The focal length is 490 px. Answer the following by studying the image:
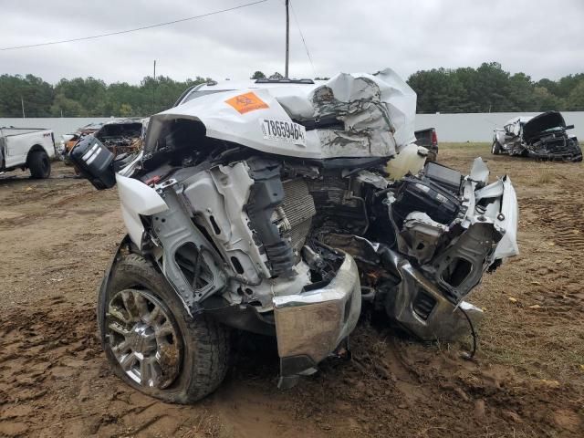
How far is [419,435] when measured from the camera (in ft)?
8.62

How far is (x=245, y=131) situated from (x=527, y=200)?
8.63 meters

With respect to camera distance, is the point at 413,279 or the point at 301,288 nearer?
the point at 301,288

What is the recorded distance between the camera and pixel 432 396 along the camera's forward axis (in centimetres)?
302

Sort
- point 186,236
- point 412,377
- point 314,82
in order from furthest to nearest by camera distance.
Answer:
point 314,82 → point 412,377 → point 186,236

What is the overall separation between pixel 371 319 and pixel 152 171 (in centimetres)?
206

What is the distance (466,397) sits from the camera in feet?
9.79

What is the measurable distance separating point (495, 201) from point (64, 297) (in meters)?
3.89

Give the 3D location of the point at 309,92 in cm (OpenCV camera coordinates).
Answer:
(12, -84, 329)

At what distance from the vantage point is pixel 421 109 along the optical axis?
52.5 metres

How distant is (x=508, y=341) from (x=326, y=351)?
1935 mm

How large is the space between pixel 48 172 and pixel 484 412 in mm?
14246

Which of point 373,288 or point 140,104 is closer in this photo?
point 373,288

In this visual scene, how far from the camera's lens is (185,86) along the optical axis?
52.2 m

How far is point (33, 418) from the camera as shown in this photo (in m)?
2.77

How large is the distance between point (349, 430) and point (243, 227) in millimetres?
1242

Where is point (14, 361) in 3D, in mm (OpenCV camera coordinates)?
(-1928, 991, 3424)

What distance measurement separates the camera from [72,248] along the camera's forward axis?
21.5ft

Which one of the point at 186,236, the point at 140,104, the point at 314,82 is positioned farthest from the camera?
the point at 140,104

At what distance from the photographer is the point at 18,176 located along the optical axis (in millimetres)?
14805

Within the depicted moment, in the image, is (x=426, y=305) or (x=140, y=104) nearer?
(x=426, y=305)

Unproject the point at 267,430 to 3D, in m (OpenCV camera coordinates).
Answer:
(-0.13, 1.14, 2.66)

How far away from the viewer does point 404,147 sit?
11.5ft
